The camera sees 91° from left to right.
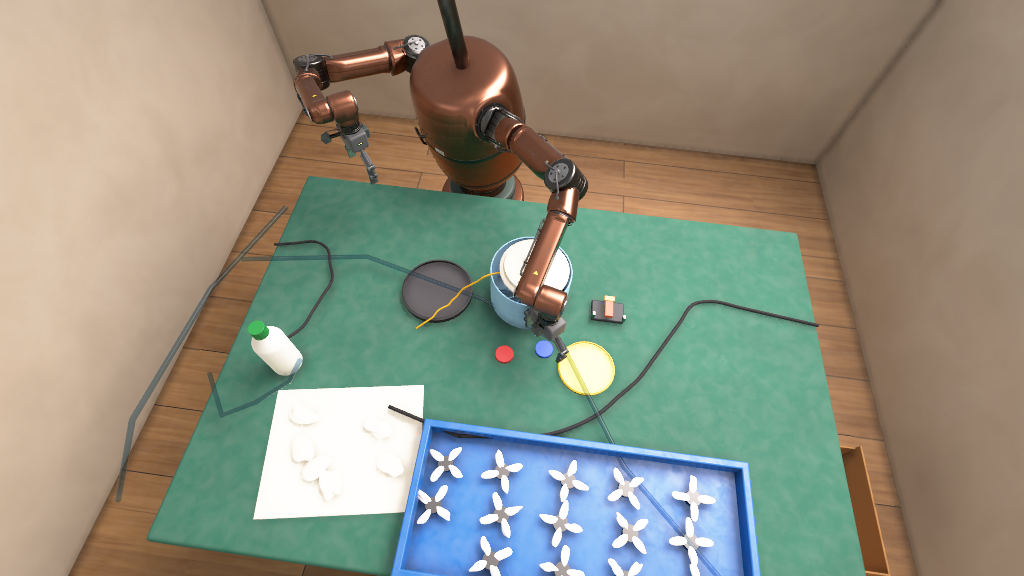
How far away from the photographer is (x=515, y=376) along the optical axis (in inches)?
62.11

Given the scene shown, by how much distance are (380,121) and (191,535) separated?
8.312 feet

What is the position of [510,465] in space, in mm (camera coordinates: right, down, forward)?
(-4, 497, 1410)

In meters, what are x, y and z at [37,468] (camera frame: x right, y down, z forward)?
(-1.621, 0.617, 1.719)

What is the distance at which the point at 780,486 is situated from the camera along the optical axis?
4.703 ft

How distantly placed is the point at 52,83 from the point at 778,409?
8.226 feet

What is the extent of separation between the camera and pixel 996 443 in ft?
5.650

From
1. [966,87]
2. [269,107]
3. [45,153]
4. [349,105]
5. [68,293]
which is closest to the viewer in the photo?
[349,105]

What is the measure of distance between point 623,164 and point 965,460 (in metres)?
2.092

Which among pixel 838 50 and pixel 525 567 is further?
pixel 838 50

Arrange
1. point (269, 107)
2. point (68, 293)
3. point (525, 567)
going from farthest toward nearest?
point (269, 107) → point (68, 293) → point (525, 567)

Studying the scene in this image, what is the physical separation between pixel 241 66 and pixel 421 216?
4.904ft

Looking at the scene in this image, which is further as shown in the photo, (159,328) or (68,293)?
(159,328)

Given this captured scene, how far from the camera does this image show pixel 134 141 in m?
1.952

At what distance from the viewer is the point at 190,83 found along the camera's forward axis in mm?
2211

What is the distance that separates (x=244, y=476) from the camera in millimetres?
1405

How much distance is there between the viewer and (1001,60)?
1.889 m

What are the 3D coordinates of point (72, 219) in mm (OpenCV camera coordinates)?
(-1514, -236, 1734)

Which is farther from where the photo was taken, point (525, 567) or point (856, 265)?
point (856, 265)

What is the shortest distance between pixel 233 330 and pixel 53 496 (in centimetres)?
88.4

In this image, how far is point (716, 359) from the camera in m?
1.627

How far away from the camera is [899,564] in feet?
6.573

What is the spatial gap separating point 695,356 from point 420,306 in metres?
0.917
